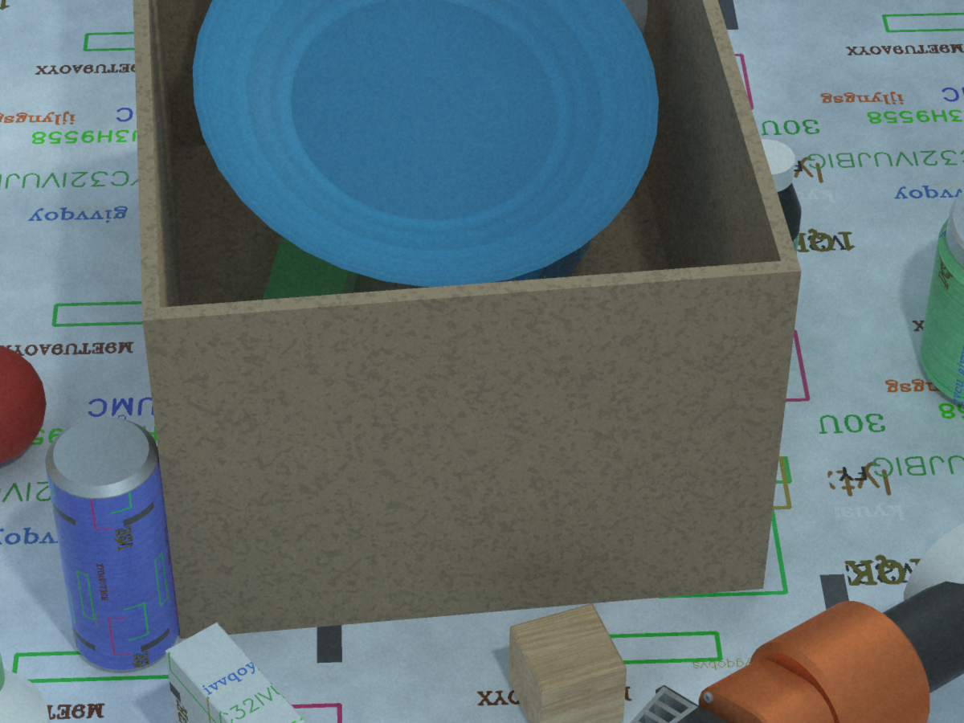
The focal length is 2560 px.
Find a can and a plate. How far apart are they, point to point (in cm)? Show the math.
Can: pixel (113, 542), depth ≈ 121.2 cm
Plate: pixel (428, 128), depth ≈ 131.7 cm
Difference in the image plane ≈ 25.3 cm
Depth difference = 131.7 − 121.2 = 10.5 cm
Distance = √(difference in the image plane² + depth difference²) = √(25.3² + 10.5²) = 27.4 cm
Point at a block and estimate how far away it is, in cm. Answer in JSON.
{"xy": [567, 668], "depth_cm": 122.8}
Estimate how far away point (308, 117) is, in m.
1.31
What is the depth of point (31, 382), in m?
1.36
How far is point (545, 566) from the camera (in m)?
1.29
